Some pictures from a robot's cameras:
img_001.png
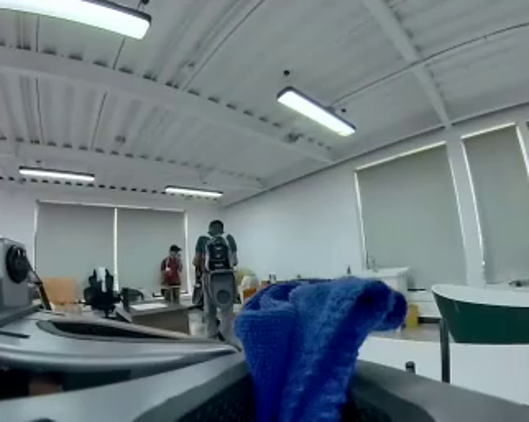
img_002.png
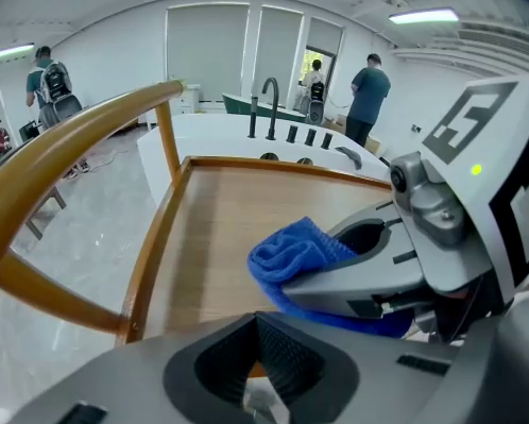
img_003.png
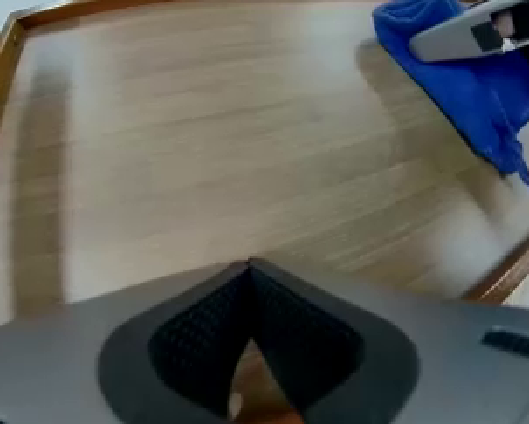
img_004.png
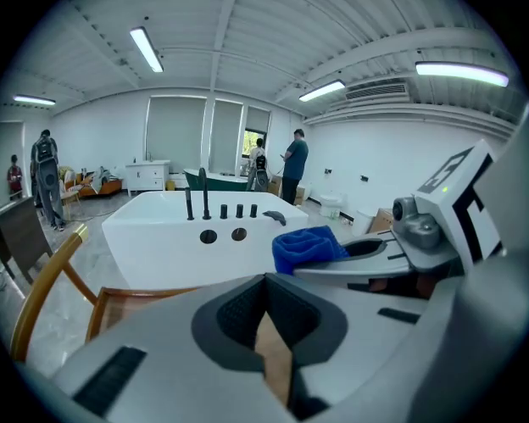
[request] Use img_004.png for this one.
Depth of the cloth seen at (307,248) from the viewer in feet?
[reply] The photo places the cloth seen at (307,248) at a depth of 0.4 feet.
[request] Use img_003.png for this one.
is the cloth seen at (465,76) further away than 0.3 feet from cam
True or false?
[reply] true
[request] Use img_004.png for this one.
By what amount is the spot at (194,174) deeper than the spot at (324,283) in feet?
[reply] Behind the spot at (324,283), at a greater camera distance, sits the spot at (194,174), by 6.6 feet.
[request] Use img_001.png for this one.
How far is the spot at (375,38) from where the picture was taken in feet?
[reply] The photo places the spot at (375,38) at a depth of 6.2 feet.
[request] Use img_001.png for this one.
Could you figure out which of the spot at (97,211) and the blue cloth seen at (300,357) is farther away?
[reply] Comparing the spot at (97,211) with the blue cloth seen at (300,357), the object at greater depth is the spot at (97,211).
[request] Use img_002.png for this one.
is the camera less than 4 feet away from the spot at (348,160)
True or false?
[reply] true
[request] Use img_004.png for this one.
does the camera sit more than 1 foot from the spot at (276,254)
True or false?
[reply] false
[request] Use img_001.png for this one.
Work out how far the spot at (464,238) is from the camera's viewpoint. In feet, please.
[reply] The distance between the lens and the spot at (464,238) is 9.0 feet.
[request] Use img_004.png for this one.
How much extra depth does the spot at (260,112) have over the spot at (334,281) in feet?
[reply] The depth gap between the spot at (334,281) and the farther spot at (260,112) is 10.4 feet.
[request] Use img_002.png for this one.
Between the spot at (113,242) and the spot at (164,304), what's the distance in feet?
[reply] The segment joining the spot at (113,242) and the spot at (164,304) has a length of 3.8 feet.
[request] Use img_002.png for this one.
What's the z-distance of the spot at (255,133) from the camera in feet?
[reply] The distance from the camera to the spot at (255,133) comes out to 2.8 feet.
